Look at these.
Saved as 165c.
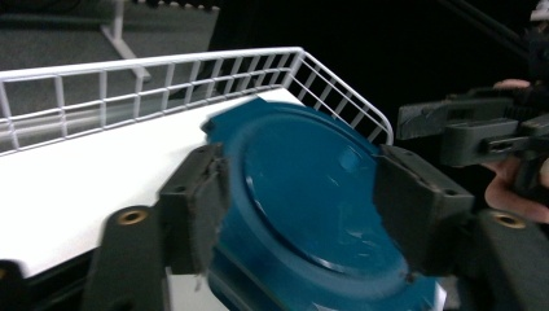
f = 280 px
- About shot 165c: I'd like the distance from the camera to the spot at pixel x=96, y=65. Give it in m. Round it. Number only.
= 0.18
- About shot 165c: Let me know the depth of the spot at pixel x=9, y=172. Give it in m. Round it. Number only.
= 0.17
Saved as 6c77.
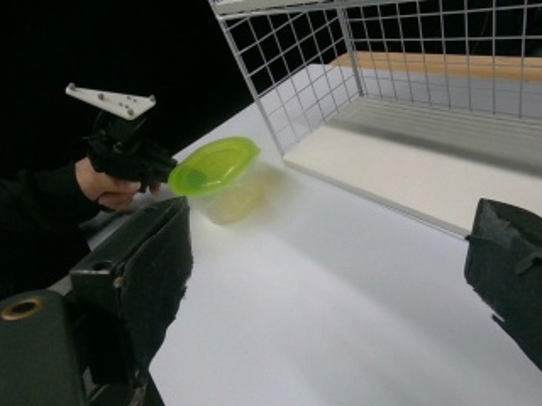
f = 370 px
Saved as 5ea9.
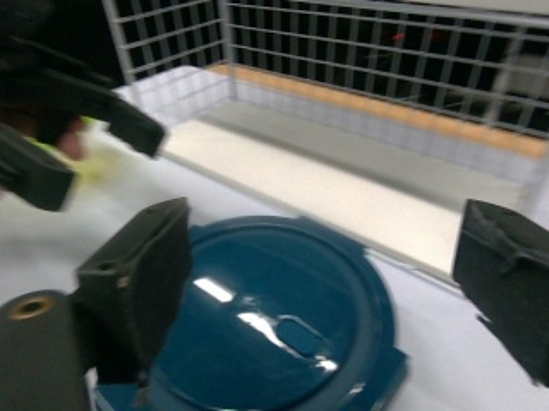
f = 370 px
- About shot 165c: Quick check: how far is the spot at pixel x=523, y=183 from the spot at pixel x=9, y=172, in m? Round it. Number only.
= 0.36
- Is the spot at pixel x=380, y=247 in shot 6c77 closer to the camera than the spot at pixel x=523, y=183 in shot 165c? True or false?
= false
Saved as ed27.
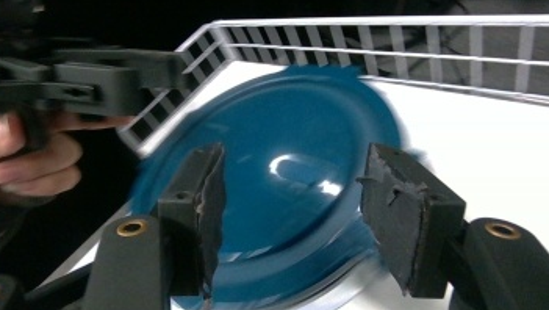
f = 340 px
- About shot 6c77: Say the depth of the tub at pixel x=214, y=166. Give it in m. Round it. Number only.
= 0.43
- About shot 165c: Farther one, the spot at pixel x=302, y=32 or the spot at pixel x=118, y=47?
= spot at pixel x=118, y=47
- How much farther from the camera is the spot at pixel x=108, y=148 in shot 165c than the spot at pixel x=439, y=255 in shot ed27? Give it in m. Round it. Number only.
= 0.14
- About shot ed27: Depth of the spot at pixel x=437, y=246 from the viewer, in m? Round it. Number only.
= 0.07
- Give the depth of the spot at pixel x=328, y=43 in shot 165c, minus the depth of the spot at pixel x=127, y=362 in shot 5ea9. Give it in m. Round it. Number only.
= 1.11
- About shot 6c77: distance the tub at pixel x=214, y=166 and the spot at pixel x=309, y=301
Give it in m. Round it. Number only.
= 0.20
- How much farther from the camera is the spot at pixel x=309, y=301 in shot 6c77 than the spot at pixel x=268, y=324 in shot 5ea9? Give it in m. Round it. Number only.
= 0.12
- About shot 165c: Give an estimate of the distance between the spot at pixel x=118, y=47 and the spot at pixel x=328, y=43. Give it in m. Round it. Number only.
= 1.13
